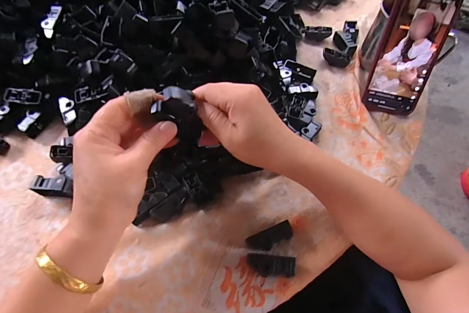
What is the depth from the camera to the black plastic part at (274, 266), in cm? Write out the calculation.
Opposite edges: (247, 263), (296, 265)
Actual size parallel to the image plane: about 5.1 cm
Apparent size = sqrt((296 - 247)^2 + (265 - 263)^2) = 49 px
Focal length: about 270 px
Distance = focal length * actual size / apparent size = 270 * 5.1 / 49 = 28.1 cm
